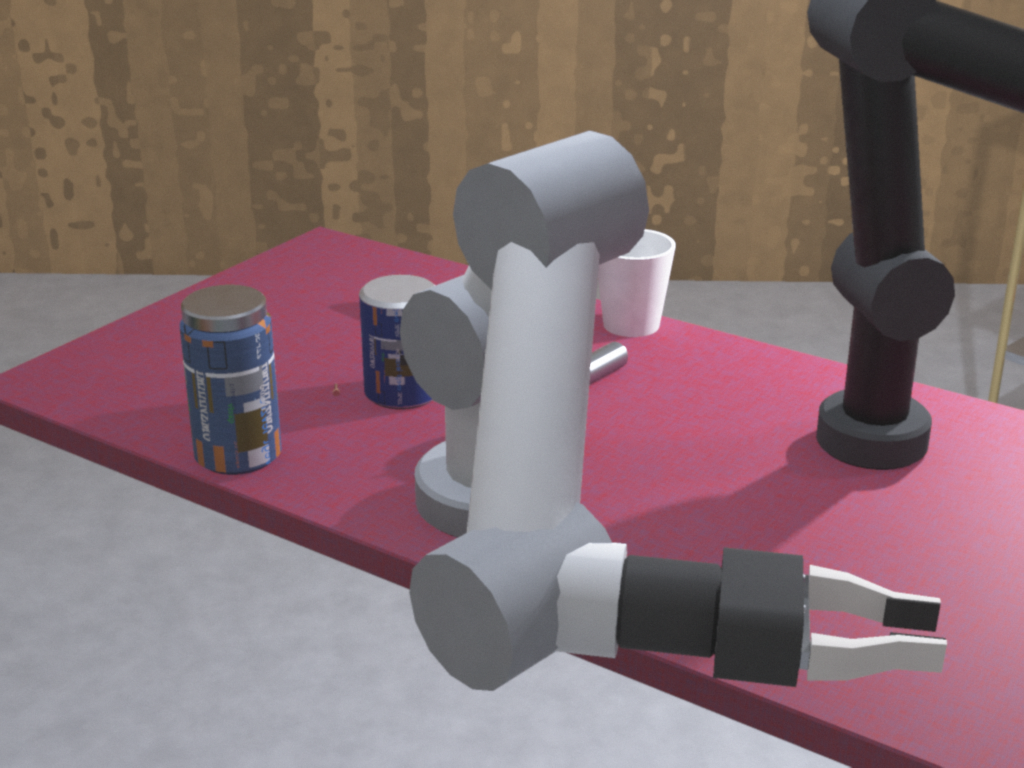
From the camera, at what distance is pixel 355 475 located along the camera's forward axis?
51.45 inches

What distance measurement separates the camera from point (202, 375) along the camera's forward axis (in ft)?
4.14

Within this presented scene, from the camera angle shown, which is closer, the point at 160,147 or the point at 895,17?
the point at 895,17

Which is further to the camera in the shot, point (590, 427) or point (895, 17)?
point (590, 427)

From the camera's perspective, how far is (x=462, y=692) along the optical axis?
7.815ft

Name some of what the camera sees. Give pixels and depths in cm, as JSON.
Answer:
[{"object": "cup", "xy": [636, 286], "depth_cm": 152.3}, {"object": "can", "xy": [385, 343], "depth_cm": 138.2}]

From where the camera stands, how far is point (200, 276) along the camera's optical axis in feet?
12.76

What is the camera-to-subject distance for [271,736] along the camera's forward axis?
2288mm

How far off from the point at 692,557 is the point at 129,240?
9.642ft

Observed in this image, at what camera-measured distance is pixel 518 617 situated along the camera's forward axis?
0.94 metres

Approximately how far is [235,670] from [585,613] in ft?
5.20

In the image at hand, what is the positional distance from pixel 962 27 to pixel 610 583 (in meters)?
0.51

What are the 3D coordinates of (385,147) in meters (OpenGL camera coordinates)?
(-0.314, 0.588, -3.724)

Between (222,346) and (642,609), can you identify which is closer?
(642,609)

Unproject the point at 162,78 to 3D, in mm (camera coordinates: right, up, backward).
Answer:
(-854, 746, -3661)

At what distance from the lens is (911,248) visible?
48.80 inches

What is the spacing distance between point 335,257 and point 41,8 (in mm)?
2190

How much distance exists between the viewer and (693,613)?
95.9 centimetres
